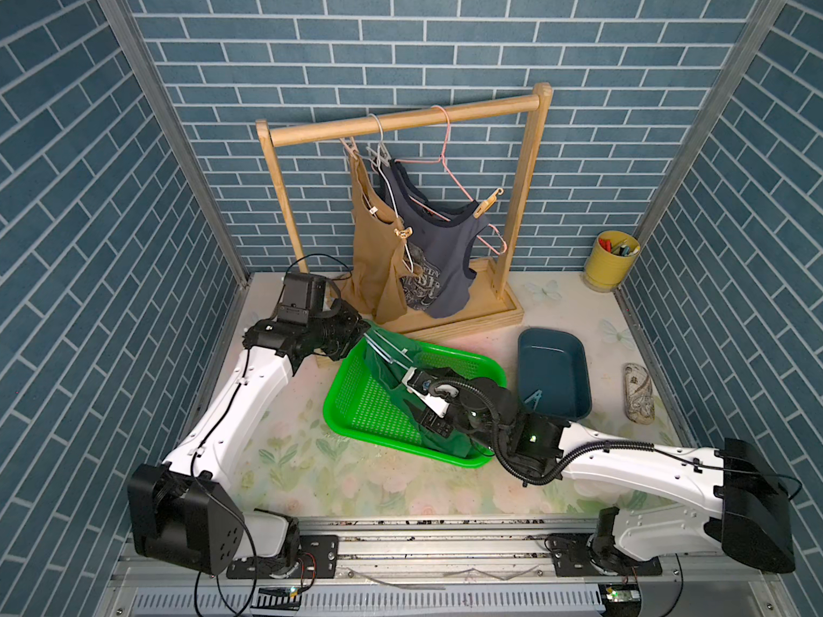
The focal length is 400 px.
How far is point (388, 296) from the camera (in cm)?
95.4
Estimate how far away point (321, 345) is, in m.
0.670
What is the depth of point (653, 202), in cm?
106.1
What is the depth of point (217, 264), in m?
1.142
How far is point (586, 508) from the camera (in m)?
0.818
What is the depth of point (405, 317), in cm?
110.2
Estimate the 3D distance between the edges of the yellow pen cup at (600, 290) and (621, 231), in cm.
17.9
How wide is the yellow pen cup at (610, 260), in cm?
13.3
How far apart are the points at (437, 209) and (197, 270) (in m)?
0.640
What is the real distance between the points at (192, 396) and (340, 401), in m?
0.416
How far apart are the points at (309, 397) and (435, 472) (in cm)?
35.0
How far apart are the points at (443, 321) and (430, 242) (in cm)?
25.5
